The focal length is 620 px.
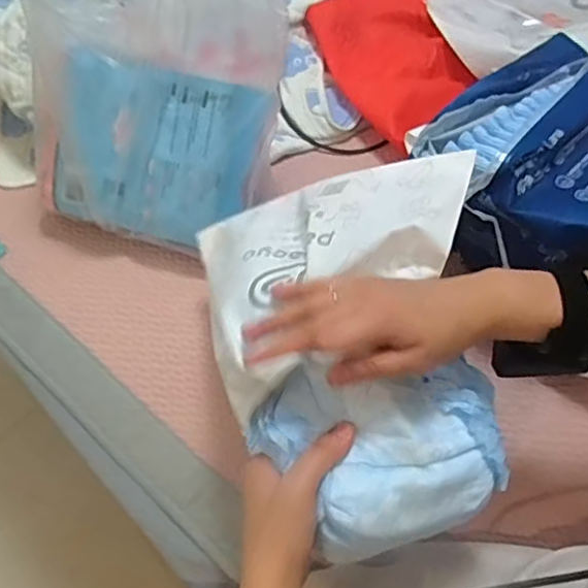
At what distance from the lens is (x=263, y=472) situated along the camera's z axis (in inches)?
15.98

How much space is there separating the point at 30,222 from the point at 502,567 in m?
0.626

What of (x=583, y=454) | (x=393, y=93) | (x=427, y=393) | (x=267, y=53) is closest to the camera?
(x=427, y=393)

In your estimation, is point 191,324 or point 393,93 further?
point 393,93

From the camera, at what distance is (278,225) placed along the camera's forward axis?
1.798ft

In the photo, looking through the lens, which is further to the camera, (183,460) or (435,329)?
(183,460)

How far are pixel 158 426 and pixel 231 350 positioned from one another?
0.215 meters

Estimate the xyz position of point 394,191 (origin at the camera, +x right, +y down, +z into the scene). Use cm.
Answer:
(8.0, -8.1, 48.4)

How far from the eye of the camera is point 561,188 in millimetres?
523

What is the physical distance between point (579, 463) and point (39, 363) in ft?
1.781

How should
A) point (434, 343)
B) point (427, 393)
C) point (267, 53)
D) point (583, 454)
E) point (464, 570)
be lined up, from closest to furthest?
1. point (434, 343)
2. point (427, 393)
3. point (464, 570)
4. point (583, 454)
5. point (267, 53)

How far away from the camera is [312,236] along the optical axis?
0.483 metres

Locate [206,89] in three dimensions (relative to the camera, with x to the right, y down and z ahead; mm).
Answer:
(-87, -208, 635)

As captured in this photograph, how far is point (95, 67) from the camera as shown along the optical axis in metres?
0.635

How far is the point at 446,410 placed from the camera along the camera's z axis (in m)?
0.426

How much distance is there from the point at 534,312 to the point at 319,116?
0.471 metres

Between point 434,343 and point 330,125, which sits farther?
point 330,125

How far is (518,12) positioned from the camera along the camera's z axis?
82.0 cm

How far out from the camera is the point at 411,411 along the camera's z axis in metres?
0.417

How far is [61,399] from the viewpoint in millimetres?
647

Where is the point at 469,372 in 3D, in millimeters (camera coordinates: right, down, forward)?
(128, 57, 444)

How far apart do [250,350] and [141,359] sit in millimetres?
265

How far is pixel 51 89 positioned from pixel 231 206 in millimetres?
214
